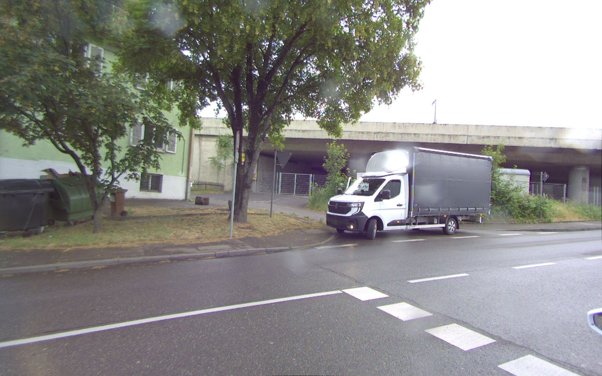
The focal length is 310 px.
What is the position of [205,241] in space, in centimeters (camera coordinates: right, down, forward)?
(-270, 136, 851)

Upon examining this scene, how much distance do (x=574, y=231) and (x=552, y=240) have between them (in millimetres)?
5087

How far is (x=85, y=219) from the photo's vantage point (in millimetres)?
9527

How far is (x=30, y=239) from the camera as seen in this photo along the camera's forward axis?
7.39m

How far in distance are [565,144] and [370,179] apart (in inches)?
1010

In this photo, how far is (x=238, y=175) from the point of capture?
451 inches

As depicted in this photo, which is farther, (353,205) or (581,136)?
(581,136)

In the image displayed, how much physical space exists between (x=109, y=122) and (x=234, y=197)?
4451 mm

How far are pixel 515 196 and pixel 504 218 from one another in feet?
7.20

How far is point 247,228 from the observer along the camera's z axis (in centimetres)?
1049

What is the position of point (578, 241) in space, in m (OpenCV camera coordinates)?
(9.42, 1.70, 10.57)

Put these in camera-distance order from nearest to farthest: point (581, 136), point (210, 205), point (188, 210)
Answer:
point (188, 210), point (210, 205), point (581, 136)

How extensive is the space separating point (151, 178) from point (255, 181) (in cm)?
1746

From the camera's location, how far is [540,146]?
29.0 meters

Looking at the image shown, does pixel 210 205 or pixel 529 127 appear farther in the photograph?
pixel 529 127

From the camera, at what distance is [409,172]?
11316 mm

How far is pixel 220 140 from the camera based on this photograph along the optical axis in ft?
103

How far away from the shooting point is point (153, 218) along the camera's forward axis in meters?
10.6

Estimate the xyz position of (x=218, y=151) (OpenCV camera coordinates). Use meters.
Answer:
(-8.86, -3.91, 32.28)

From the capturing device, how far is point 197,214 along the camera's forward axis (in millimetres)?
11722

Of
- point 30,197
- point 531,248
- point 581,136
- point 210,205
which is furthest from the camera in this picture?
point 581,136

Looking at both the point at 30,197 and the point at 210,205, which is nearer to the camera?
the point at 30,197

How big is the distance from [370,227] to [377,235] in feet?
2.23
